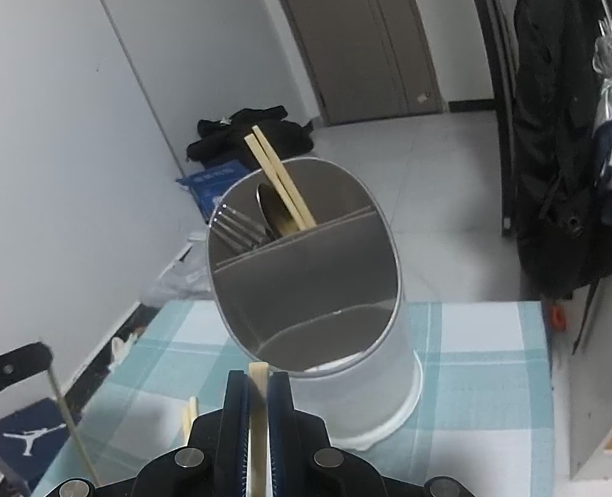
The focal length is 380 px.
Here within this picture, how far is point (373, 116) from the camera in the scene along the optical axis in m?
2.494

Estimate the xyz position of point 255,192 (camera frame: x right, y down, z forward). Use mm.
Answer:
(-32, -37, 243)

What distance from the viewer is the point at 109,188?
1096 mm

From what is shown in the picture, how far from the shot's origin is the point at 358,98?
96.39 inches

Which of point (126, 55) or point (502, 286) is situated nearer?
point (502, 286)

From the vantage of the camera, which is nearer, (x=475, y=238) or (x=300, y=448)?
(x=300, y=448)

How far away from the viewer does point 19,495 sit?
0.645 meters

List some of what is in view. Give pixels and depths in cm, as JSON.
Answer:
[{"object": "fork", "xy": [237, 229], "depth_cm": 23.8}, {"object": "white utensil holder", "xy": [347, 387], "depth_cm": 19.9}, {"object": "spoon", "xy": [271, 211], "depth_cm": 24.3}]

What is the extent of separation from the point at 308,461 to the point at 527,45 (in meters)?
0.458

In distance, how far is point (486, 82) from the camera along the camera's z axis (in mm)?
2039

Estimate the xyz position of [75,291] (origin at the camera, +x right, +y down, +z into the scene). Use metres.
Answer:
(-0.685, 0.116, 0.961)

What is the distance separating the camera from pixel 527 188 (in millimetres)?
421

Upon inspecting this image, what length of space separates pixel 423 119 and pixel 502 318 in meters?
2.202

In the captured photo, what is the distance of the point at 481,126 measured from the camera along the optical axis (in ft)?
6.214

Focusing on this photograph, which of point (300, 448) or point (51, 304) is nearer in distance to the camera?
point (300, 448)

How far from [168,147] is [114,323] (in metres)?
0.699

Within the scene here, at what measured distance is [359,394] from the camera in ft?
0.680

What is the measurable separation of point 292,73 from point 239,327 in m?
2.533
